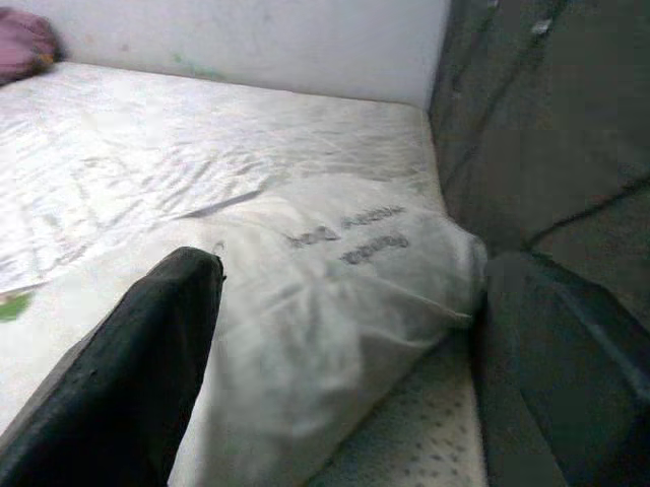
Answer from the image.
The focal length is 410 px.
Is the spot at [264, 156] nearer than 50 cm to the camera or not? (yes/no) no
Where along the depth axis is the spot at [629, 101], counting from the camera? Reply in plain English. In this image, the depth of the spot at [629, 101] is roughly 28.1 cm.
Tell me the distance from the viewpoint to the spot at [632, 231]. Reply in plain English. The camera depth at the spot at [632, 231] is 25.4 cm.
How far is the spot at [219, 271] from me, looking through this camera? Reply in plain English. The estimated depth of the spot at [219, 271] from the camera is 10.2 cm.
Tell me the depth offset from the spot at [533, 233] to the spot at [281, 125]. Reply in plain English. From the viewpoint, the spot at [281, 125] is farther than the spot at [533, 233] by approximately 70.1 cm.
